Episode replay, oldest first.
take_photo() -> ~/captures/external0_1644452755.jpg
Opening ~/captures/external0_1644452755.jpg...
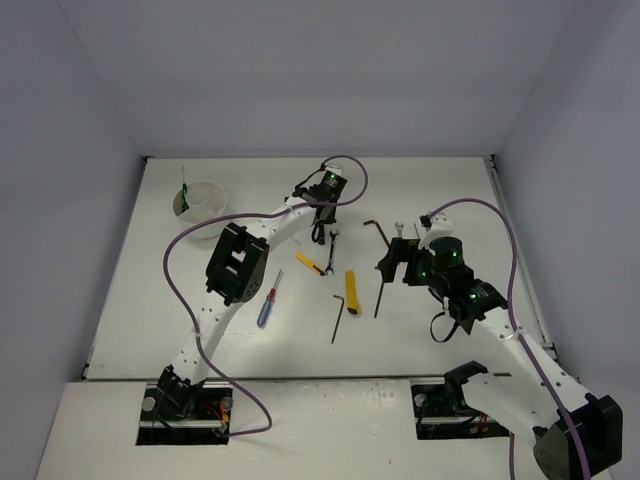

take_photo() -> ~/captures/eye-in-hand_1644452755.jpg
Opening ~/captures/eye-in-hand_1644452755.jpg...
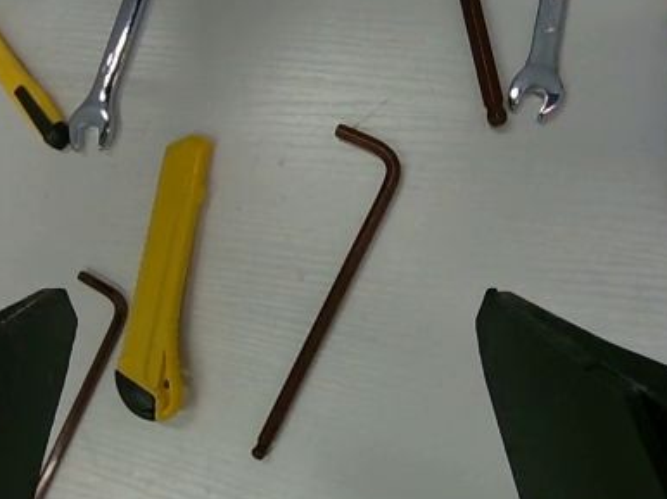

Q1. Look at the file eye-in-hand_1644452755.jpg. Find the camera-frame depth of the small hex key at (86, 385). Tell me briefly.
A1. Approximately 12 in.

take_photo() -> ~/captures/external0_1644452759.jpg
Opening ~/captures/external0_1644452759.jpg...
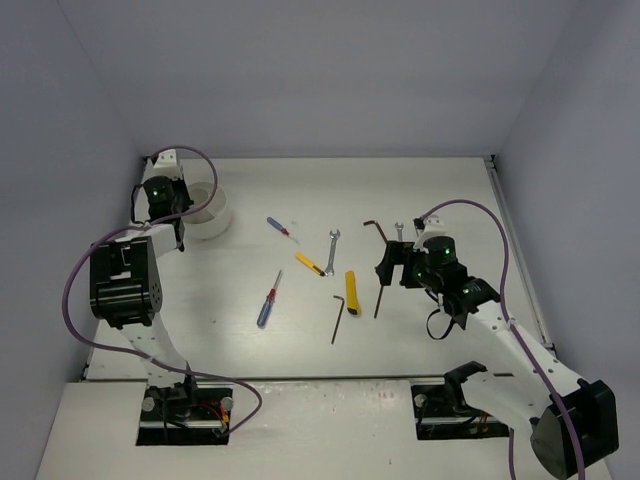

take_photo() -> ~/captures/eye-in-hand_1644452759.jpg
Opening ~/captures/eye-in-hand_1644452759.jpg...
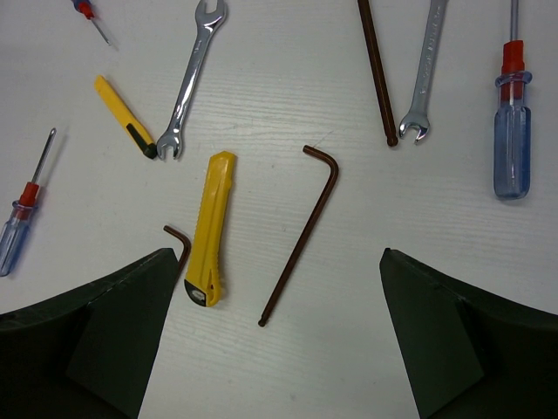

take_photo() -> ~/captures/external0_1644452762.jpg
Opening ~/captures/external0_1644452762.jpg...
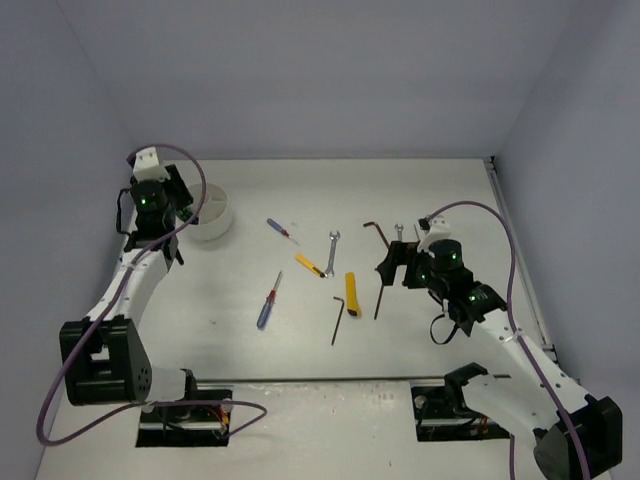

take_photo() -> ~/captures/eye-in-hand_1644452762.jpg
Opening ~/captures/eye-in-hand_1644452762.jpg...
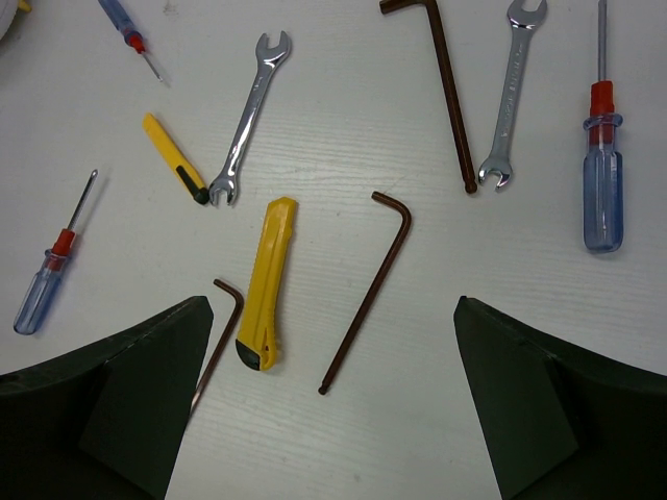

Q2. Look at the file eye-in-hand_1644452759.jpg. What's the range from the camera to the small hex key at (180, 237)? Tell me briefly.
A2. Close to 12 in.

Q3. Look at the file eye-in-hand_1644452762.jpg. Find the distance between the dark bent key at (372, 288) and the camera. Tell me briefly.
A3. About 11 in.

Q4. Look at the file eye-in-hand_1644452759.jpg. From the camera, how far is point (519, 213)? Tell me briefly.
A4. Approximately 9 in.

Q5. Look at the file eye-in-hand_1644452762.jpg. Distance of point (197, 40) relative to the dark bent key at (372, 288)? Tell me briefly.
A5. Roughly 10 in.

